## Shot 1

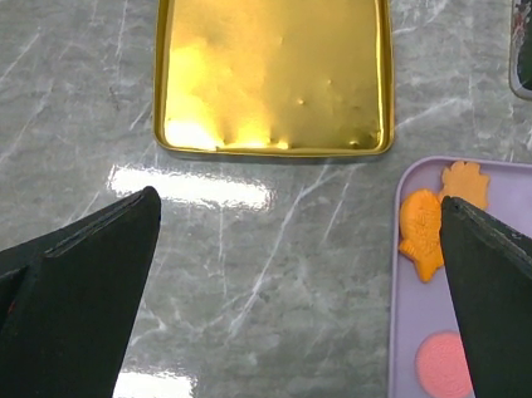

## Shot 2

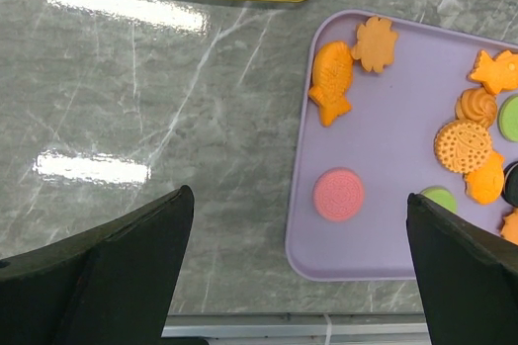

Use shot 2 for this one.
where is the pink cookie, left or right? right
